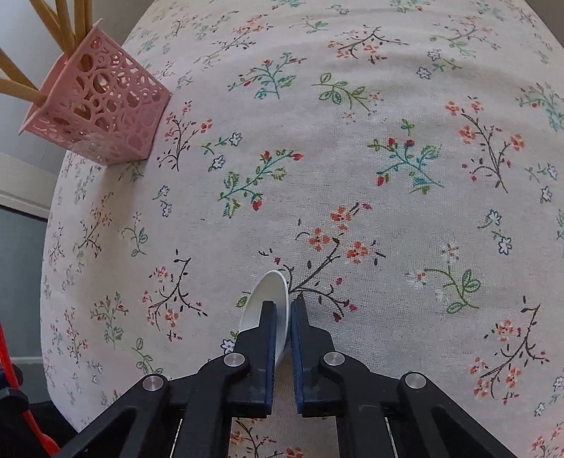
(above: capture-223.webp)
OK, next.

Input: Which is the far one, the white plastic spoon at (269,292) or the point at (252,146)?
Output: The point at (252,146)
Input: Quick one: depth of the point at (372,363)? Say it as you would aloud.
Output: Eleven centimetres
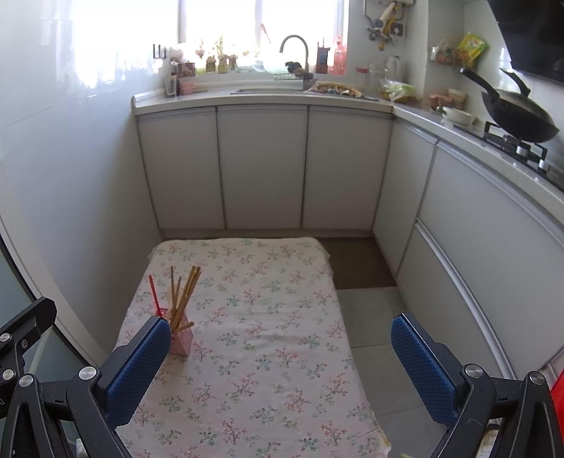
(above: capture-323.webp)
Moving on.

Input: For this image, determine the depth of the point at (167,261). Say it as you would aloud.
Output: Eighty centimetres
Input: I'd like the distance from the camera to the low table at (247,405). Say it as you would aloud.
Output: Forty-six centimetres
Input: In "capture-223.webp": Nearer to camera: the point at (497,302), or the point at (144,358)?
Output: The point at (497,302)
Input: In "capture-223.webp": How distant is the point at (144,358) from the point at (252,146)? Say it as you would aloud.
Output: Sixteen centimetres
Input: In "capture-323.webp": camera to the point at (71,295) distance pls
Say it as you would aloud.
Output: Sixty-one centimetres
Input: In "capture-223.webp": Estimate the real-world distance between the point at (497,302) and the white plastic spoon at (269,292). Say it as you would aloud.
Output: Eleven centimetres
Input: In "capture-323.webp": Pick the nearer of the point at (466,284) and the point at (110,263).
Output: The point at (466,284)
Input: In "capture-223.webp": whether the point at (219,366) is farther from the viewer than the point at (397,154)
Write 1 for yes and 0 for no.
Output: 0
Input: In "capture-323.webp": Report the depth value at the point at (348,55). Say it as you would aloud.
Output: One hundred twenty-eight centimetres
